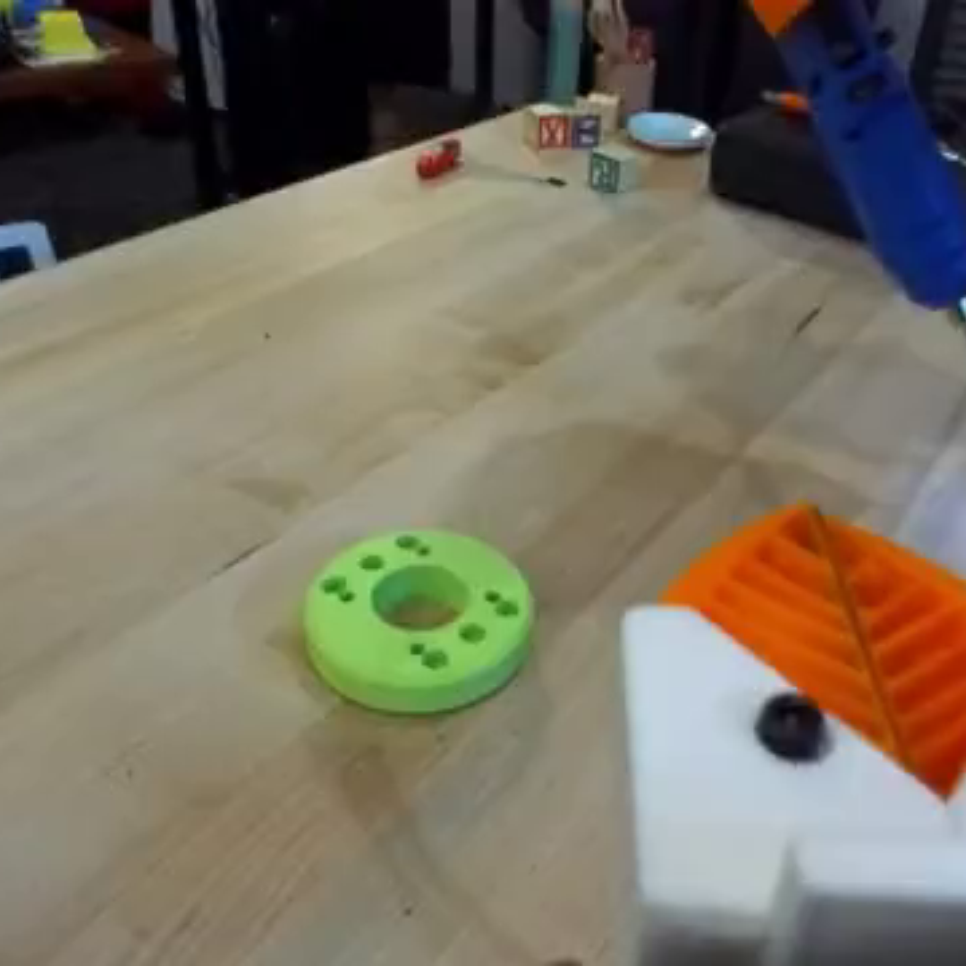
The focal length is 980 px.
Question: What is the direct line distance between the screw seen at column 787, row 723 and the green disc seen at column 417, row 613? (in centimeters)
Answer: I'd say 30.0 cm.

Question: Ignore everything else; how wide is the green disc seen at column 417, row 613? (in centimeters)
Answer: Roughly 8.5 cm.

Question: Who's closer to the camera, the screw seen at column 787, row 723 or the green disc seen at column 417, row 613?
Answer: That's the screw.

